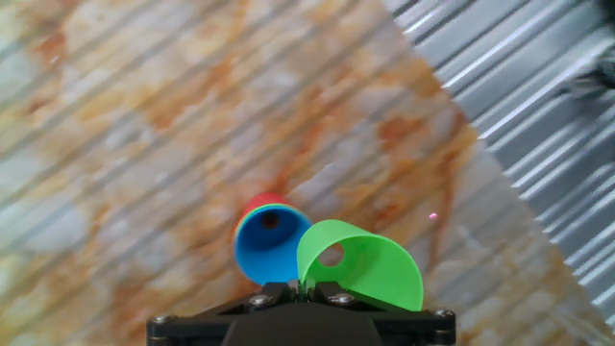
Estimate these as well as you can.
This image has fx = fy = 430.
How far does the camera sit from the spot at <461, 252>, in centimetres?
53.3 centimetres
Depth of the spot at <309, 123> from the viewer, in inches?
18.7 inches
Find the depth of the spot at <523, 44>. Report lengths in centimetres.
49.6 centimetres
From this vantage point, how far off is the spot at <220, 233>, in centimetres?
48.5 centimetres
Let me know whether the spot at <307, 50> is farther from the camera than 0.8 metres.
nope
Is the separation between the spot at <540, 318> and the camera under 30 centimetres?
nope
